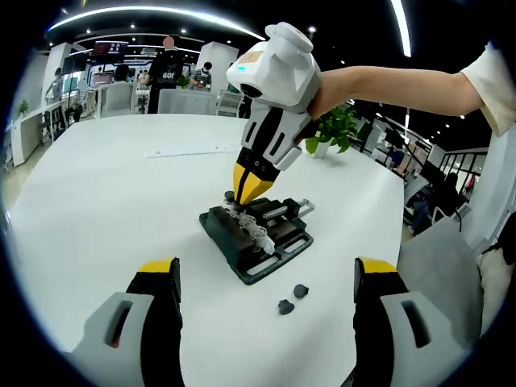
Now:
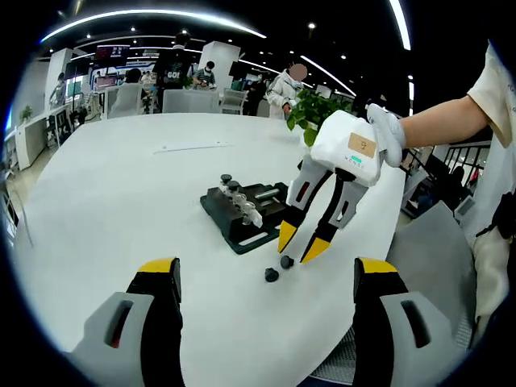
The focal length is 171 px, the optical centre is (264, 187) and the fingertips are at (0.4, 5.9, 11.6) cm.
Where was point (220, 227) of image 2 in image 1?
[225, 254]
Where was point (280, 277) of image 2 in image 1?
[295, 308]
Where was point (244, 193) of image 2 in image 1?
[252, 214]
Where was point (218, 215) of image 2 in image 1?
[223, 239]
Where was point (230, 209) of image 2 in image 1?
[238, 233]
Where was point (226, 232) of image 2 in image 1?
[233, 260]
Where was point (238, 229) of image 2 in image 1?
[246, 257]
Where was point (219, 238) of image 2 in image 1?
[224, 265]
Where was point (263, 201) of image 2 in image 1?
[270, 220]
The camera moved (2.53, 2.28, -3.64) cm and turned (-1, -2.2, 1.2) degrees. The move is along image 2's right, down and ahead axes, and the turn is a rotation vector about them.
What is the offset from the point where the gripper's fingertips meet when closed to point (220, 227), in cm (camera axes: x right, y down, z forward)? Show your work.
Match in image 1: (225, 254)
Lens distortion: too large to triangulate
Depth ≈ 24.8 cm
Right of the camera ≈ -6.7 cm
Down from the camera ≈ 6.2 cm
Offset = (right, down, depth) - fingertips = (-6.7, 6.2, 24.8) - (0.4, 5.9, 11.6) = (-7.1, 0.3, 13.2) cm
If I closed now, would that point be between the fingertips? no
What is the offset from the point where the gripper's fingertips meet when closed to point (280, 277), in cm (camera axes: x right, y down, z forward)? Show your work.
Match in image 1: (295, 308)
Lens distortion: too large to triangulate
Depth ≈ 20.6 cm
Right of the camera ≈ 2.2 cm
Down from the camera ≈ 12.2 cm
Offset = (right, down, depth) - fingertips = (2.2, 12.2, 20.6) - (0.4, 5.9, 11.6) = (1.8, 6.3, 9.0) cm
If I closed now, would that point be between the fingertips? no
